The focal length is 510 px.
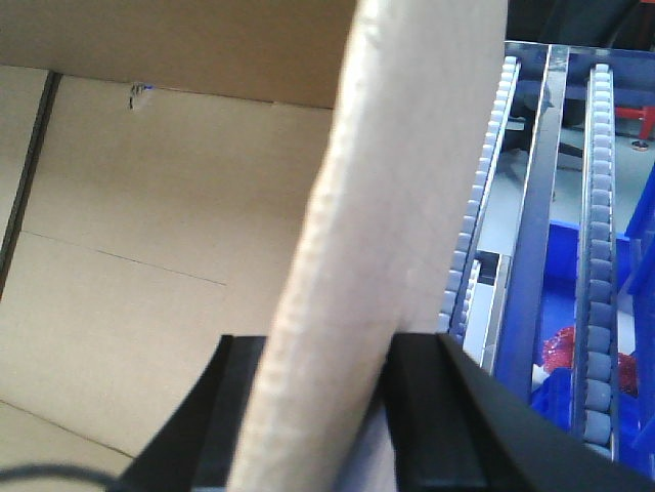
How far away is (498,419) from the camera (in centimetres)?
7.7

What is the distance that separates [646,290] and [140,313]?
0.52m

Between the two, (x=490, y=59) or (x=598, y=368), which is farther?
(x=598, y=368)

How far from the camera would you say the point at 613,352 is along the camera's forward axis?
538mm

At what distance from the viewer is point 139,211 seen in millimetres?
372

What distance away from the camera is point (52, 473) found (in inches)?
11.95

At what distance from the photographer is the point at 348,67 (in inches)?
2.85

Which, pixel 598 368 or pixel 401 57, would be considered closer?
pixel 401 57

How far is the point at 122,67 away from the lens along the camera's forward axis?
36.2 cm

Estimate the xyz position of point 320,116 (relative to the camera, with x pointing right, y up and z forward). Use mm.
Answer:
(-4, 75, 339)

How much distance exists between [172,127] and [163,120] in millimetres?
11

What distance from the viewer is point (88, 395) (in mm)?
354

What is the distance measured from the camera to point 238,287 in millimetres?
336

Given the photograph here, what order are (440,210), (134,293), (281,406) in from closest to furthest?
1. (281,406)
2. (440,210)
3. (134,293)

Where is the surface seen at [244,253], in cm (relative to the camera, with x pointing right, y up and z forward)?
(-5.6, -1.7, 34.1)

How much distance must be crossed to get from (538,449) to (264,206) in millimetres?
287

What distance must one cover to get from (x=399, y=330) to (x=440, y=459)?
0.130ft

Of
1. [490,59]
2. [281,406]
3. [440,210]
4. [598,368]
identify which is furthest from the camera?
[598,368]

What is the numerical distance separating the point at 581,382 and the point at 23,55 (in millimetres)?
600

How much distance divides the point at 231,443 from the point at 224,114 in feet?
1.03

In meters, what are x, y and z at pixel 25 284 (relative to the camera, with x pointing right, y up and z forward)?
(-0.233, -0.043, 0.395)

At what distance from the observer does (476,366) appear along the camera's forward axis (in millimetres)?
96
